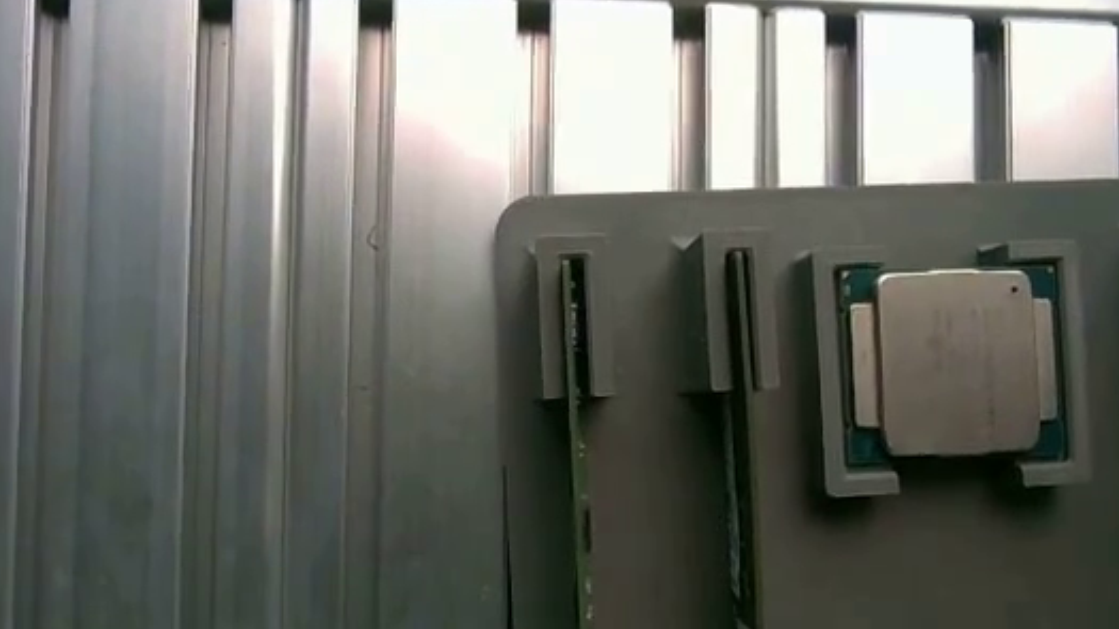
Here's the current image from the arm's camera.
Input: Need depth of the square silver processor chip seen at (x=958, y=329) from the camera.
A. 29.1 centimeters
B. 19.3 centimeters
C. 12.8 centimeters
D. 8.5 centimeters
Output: B. 19.3 centimeters
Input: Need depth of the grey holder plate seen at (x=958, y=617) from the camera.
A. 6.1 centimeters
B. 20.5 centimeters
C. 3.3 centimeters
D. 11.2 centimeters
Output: B. 20.5 centimeters
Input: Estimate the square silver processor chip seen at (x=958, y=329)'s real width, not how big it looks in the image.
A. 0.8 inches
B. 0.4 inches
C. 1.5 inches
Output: C. 1.5 inches
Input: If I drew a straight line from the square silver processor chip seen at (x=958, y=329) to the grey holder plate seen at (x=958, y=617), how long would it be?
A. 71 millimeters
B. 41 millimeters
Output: A. 71 millimeters
